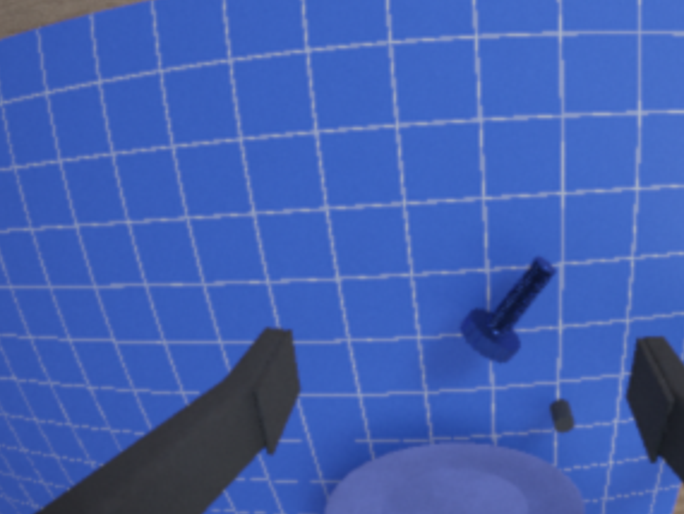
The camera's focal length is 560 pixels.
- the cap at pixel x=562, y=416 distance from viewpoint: 44 centimeters
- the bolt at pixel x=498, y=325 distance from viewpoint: 40 centimeters
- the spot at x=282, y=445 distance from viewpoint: 54 centimeters
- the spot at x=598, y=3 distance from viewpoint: 32 centimeters
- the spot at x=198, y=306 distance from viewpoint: 48 centimeters
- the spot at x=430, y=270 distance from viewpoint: 43 centimeters
